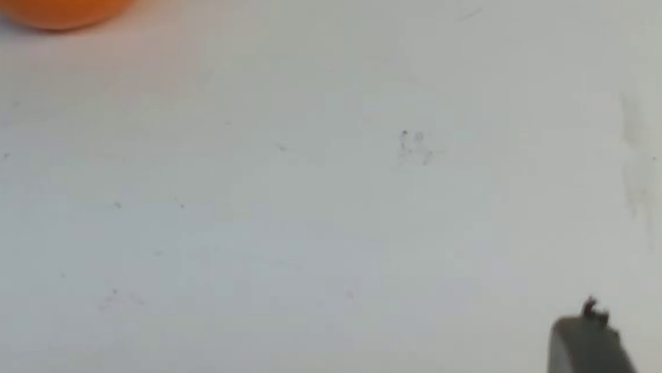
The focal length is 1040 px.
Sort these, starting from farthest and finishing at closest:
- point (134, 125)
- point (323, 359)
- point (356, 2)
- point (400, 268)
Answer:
1. point (356, 2)
2. point (134, 125)
3. point (400, 268)
4. point (323, 359)

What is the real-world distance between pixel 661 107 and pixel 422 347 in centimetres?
11.8

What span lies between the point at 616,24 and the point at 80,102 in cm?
18.0

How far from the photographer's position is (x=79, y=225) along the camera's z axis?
29.5 cm

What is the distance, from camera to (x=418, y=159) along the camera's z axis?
0.311m

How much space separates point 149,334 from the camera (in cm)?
26.8

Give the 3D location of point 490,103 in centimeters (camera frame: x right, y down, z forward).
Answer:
(5.0, -2.6, 32.8)

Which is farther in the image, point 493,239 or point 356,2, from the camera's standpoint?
point 356,2

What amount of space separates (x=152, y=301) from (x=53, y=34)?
0.416 feet

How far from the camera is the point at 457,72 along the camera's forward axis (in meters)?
0.339

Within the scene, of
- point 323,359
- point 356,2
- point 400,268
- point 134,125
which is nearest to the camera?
point 323,359

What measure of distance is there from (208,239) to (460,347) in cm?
7.5

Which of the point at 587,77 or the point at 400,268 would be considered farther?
the point at 587,77

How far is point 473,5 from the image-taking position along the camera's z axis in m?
0.364

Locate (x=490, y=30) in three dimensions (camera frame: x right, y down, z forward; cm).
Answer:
(5.4, -5.3, 35.4)

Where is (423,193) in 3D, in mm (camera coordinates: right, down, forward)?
(27, 2, 302)

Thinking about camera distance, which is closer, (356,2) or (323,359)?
(323,359)

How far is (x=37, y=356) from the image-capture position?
264 mm

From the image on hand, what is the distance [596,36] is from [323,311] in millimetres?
145

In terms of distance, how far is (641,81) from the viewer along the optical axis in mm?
334

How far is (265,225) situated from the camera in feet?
0.964

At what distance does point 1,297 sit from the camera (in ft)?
0.908

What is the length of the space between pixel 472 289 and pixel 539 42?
10.9cm
